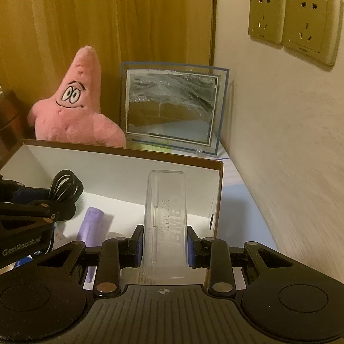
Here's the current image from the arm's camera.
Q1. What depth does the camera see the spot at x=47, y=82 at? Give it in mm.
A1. 340 millimetres

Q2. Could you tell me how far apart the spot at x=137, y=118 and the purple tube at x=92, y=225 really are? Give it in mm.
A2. 240 millimetres

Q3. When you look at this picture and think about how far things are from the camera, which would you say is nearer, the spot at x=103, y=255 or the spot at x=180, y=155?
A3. The spot at x=103, y=255

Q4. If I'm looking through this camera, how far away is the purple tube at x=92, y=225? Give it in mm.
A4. 266 millimetres

